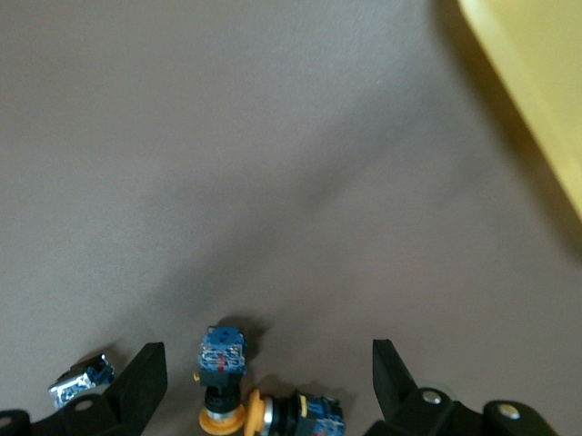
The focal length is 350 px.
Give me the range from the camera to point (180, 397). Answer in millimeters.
313

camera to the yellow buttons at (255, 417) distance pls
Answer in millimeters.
282

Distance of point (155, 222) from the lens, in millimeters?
272

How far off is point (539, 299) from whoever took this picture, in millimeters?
289

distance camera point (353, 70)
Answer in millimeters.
246

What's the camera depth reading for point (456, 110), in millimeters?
252

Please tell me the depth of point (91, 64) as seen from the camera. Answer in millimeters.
244

